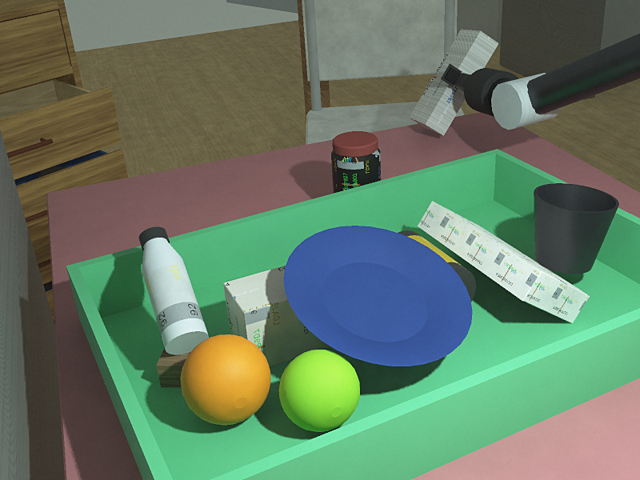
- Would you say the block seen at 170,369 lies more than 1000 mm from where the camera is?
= No
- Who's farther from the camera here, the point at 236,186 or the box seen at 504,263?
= point at 236,186
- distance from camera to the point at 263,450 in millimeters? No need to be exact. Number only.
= 683
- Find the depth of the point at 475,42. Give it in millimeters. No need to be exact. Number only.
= 1258
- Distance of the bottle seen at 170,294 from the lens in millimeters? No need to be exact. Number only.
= 759
